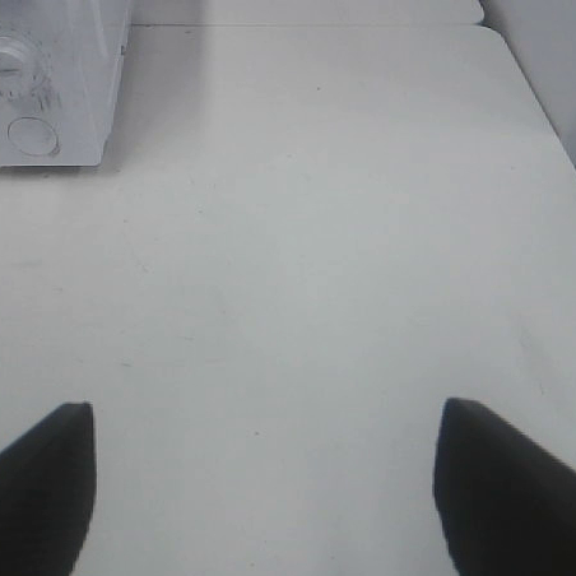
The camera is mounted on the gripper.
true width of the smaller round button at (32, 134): 3.6 centimetres
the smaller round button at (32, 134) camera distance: 48.1 centimetres
